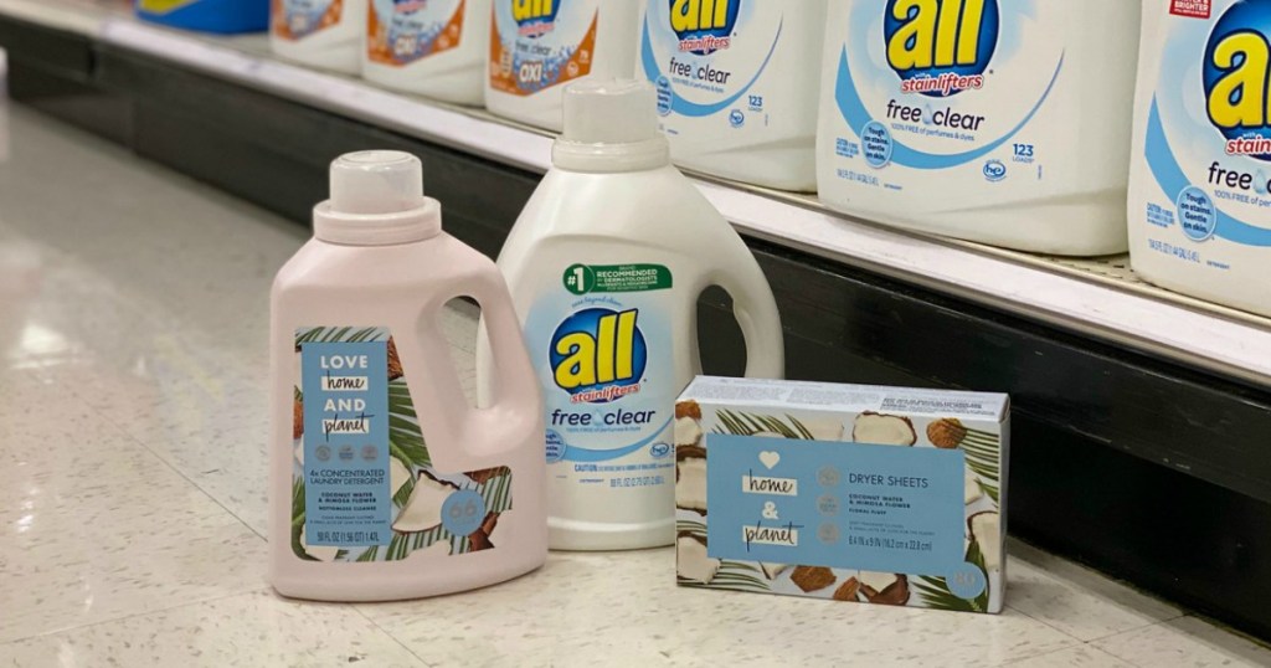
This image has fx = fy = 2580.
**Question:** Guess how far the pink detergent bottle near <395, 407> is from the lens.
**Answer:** 1.41 m

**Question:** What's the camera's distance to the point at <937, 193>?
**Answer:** 1.54 m

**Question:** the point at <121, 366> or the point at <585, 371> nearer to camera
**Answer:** The point at <585, 371>

